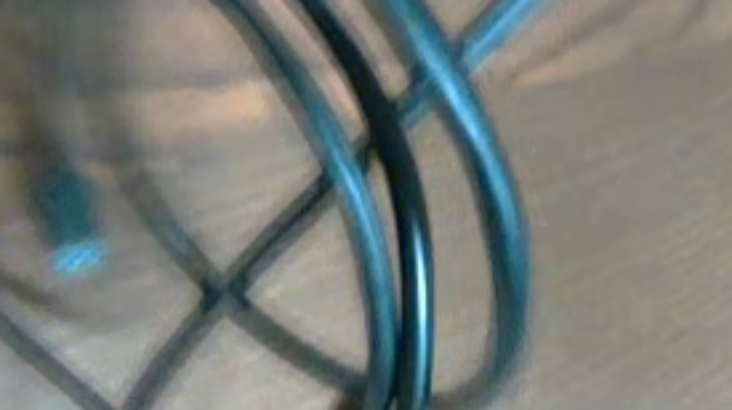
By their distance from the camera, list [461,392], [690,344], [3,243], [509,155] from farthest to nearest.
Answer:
[690,344] → [509,155] → [461,392] → [3,243]

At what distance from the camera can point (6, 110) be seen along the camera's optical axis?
0.746 ft

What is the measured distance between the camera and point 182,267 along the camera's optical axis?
0.804 feet

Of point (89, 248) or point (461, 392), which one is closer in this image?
point (89, 248)

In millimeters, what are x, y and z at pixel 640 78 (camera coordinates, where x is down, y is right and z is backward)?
(-51, 112, -366)

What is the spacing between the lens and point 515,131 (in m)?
0.323

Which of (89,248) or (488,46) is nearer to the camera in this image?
(89,248)

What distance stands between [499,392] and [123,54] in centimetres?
16.4

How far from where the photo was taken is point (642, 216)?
35.2 cm

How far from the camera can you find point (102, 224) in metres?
0.235

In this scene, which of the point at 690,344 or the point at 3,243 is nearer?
the point at 3,243

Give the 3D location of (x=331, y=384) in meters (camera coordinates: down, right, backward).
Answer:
(0.056, -0.011, -0.264)

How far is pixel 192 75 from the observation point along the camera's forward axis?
0.259 m

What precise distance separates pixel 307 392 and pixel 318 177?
2.66 inches

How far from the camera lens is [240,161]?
0.261 metres

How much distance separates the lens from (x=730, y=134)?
391 millimetres

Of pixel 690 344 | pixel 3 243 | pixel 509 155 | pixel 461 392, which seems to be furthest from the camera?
pixel 690 344

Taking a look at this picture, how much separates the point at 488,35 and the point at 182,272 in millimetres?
147

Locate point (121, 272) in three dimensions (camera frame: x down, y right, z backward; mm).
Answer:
(19, -68, -235)

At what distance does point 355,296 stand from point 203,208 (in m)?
0.057

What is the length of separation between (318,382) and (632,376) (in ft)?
0.453

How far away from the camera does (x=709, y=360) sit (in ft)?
1.176

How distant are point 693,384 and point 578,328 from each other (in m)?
0.066
